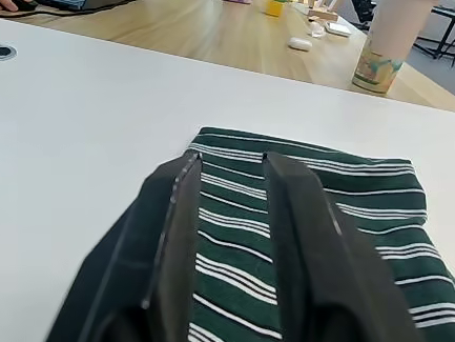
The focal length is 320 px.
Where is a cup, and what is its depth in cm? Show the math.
Location: (395, 32)
Opposite edges: (372, 21), (418, 36)
Span in pixels = sqrt((418 - 372)**2 + (36 - 21)**2) = 48 px
Real span ~ 6.9 cm
Depth = focal length * real span / span in pixels = 320 * 6.9 / 48 = 46.0 cm
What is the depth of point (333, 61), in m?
0.684
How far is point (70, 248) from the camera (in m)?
0.163
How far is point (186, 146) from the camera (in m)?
0.265
